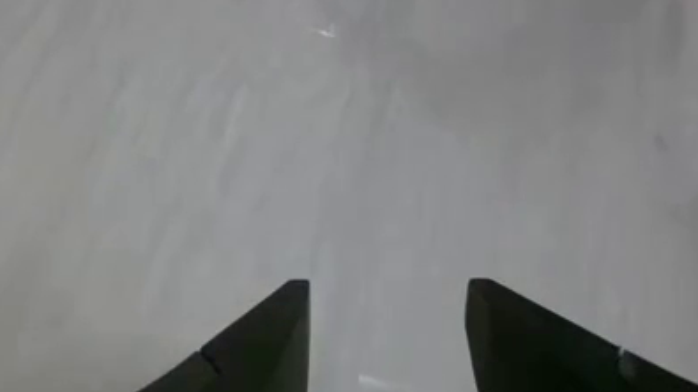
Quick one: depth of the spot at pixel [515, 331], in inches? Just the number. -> 3.3
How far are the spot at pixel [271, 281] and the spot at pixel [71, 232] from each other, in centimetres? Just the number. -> 7.0
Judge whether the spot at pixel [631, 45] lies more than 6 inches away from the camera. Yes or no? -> yes
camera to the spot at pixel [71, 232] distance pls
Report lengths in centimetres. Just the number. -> 19.1
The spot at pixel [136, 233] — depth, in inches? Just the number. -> 7.8
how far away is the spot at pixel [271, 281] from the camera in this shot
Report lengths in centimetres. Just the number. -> 20.6
